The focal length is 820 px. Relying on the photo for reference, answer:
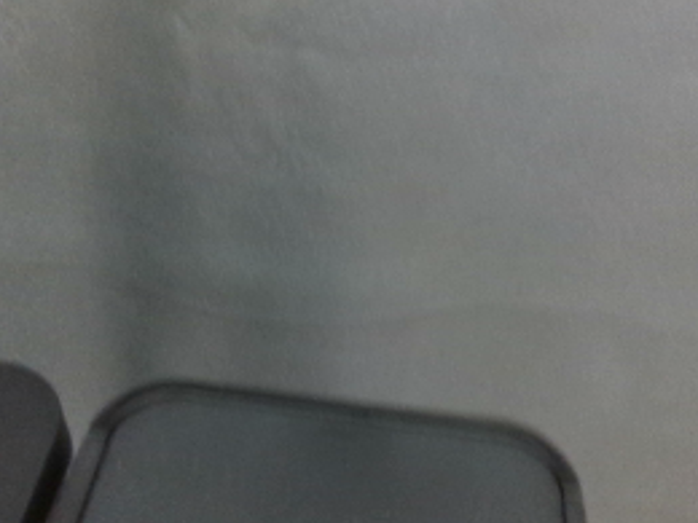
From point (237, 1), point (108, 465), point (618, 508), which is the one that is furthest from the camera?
point (618, 508)

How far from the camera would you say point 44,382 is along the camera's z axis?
20.5cm

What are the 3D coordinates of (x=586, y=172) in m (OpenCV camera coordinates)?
(0.100, -0.037, 0.345)

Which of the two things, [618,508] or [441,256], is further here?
[618,508]

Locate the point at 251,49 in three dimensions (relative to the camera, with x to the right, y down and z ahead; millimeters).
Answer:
(-35, -76, 296)

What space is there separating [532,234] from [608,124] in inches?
2.33

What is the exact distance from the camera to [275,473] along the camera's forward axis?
0.194 metres

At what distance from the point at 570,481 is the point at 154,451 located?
0.100m

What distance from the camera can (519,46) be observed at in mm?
304

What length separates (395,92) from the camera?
12.12 inches

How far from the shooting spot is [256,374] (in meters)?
0.400

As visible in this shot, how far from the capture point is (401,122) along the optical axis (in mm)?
316

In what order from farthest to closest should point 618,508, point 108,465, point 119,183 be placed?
point 618,508 → point 119,183 → point 108,465

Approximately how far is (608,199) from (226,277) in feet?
0.556

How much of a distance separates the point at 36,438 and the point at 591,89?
23.5cm

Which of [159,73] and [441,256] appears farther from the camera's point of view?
[441,256]

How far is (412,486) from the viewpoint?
195 millimetres

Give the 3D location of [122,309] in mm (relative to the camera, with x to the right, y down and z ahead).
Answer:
(-104, 22, 384)

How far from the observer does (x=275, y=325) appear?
37.9 centimetres

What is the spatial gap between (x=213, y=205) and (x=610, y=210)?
171 millimetres

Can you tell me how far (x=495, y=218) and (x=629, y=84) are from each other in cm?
7.7

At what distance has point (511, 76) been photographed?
0.311m
